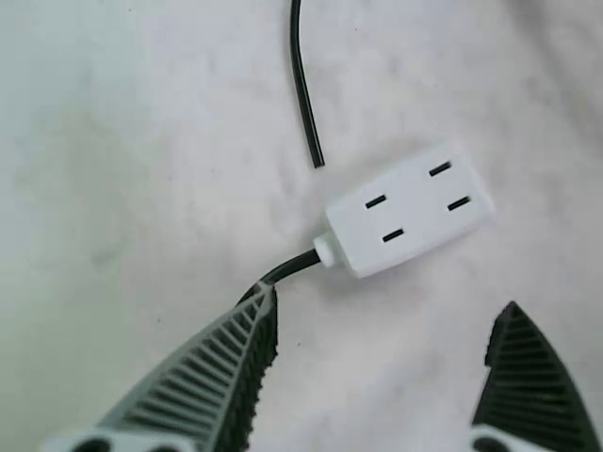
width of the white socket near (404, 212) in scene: 1.1 inches.
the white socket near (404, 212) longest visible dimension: 1.8 inches.
